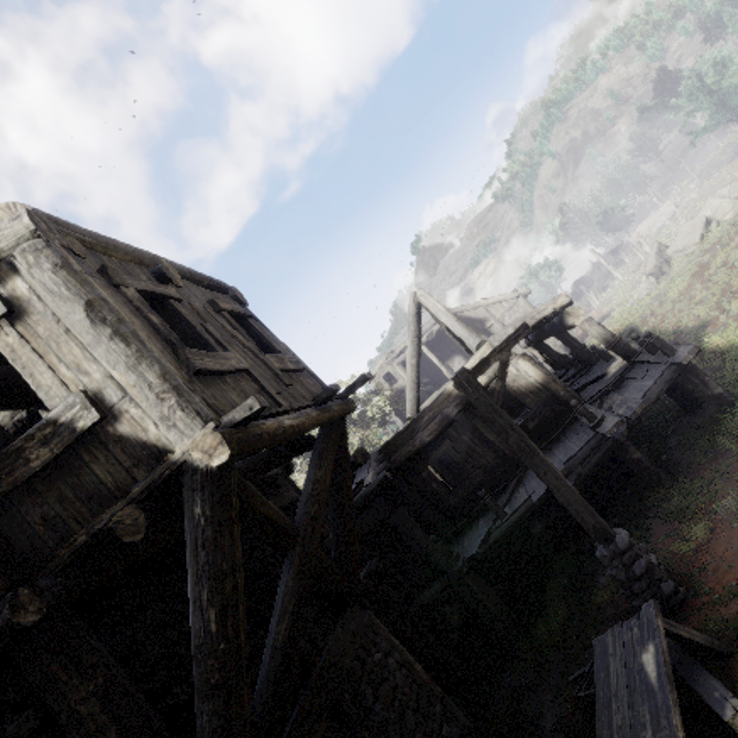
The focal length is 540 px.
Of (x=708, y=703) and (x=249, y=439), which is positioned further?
(x=708, y=703)

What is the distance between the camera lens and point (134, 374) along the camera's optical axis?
16.0 ft

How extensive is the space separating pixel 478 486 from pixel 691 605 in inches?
282

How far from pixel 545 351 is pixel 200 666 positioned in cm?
2035

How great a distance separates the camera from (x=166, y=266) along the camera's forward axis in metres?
7.15

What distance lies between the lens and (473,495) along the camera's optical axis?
48.1ft

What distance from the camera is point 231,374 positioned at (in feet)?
20.8

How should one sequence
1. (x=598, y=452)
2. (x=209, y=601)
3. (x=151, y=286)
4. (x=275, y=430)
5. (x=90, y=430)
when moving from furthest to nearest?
(x=598, y=452), (x=151, y=286), (x=275, y=430), (x=90, y=430), (x=209, y=601)

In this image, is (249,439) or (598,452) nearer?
(249,439)

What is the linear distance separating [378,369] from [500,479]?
24.0 meters

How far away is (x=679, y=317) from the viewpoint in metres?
20.2

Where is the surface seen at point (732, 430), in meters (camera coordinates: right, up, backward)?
(7.52, -1.27, -10.69)

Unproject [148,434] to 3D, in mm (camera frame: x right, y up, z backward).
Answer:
(-1909, -557, -4944)

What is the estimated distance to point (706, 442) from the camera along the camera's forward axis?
11.1m

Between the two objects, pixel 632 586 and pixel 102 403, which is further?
pixel 632 586

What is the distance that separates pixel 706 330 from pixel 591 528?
1154 cm

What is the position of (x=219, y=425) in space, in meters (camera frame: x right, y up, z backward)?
(-1.26, -0.47, -4.78)

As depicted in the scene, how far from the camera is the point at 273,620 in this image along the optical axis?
6152 mm

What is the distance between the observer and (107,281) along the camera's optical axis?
5.61 m

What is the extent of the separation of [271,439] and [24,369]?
2.24 m

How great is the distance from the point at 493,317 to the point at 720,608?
3205cm

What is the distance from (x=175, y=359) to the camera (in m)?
5.42

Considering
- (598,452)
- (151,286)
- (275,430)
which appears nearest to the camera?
(275,430)
